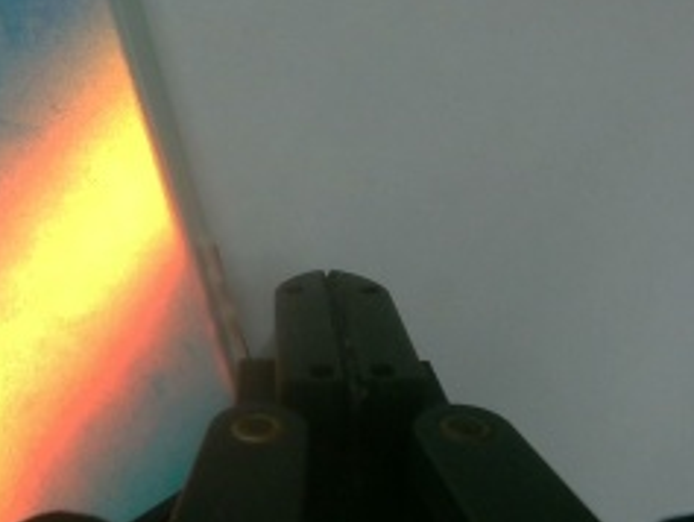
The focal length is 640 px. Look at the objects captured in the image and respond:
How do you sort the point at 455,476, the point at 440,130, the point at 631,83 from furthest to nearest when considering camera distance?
the point at 631,83, the point at 440,130, the point at 455,476

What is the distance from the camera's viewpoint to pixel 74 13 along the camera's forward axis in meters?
0.12

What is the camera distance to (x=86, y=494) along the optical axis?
0.278ft

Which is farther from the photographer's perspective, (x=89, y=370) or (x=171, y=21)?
(x=171, y=21)

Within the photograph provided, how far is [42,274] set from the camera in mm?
104

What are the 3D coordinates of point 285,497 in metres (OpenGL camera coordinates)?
(-0.006, -0.023, -0.060)

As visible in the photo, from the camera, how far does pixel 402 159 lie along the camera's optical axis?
137 mm

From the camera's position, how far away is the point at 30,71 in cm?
11.1

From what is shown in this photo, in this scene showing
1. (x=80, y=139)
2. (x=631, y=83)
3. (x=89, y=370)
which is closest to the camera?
(x=89, y=370)

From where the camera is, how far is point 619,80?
0.17 m

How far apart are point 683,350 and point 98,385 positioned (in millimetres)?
135

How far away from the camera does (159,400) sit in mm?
89

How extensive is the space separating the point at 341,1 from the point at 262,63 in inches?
0.96

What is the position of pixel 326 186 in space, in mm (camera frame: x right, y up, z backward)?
(-5, 15, -129)

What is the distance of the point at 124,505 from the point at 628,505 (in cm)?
10.1

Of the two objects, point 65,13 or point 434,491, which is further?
point 65,13

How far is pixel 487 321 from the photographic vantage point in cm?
13.8

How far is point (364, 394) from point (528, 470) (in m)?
0.02

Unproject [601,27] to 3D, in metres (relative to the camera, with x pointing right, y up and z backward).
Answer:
(0.061, 0.057, -0.166)

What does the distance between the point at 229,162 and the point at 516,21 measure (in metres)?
0.08

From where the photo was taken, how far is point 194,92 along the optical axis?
4.81 inches

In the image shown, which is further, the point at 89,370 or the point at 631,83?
the point at 631,83
